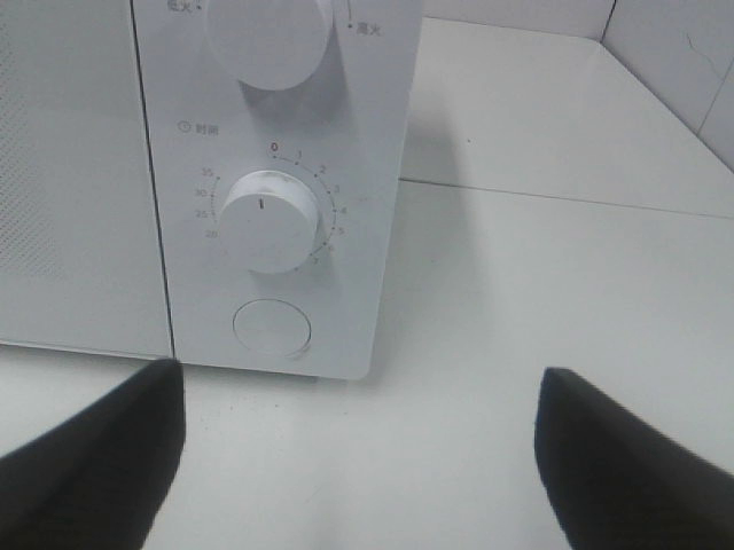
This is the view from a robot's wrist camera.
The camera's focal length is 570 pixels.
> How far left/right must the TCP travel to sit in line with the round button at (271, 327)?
left 4.1 centimetres
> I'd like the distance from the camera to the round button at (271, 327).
25.7 centimetres
